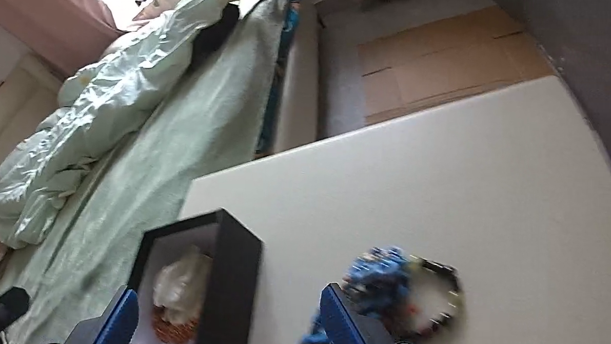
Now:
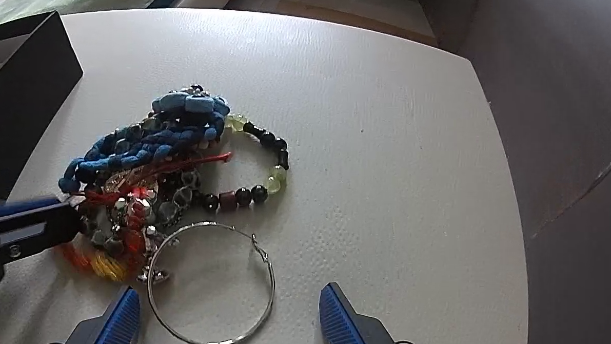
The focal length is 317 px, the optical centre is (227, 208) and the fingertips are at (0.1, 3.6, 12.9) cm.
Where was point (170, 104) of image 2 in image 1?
[367, 280]
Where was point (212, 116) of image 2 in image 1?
[400, 279]
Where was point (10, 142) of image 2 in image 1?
[233, 330]
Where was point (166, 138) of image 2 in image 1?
[371, 306]
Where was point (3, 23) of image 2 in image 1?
[173, 221]
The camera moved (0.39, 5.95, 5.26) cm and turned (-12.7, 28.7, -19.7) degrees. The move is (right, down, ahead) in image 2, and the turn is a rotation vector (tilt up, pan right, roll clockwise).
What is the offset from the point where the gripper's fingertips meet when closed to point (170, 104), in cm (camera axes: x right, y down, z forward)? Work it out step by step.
Same point in image 1: (367, 280)
Lens distortion: too large to triangulate
Estimated depth ≈ 14.2 cm
Right of the camera ≈ -2.7 cm
Down from the camera ≈ -4.9 cm
Offset = (right, down, depth) − fingertips = (-2.7, -4.9, 14.2) − (0.1, 3.6, 12.9) = (-2.8, -8.5, 1.3) cm
Would closing now pinch that exact spot? no
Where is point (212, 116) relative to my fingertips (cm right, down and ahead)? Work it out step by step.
Same point in image 1: (400, 279)
Lens distortion: too large to triangulate
Estimated depth ≈ 14.4 cm
Right of the camera = (x − centre x) × depth / focal length = (212 − 227) × 14.4 / 317 = -0.7 cm
Down from the camera = (y − centre y) × depth / focal length = (116 − 208) × 14.4 / 317 = -4.2 cm
Offset = (right, down, depth) − fingertips = (-0.7, -4.2, 14.4) − (0.1, 3.6, 12.9) = (-0.8, -7.8, 1.5) cm
Would closing now pinch that exact spot? no
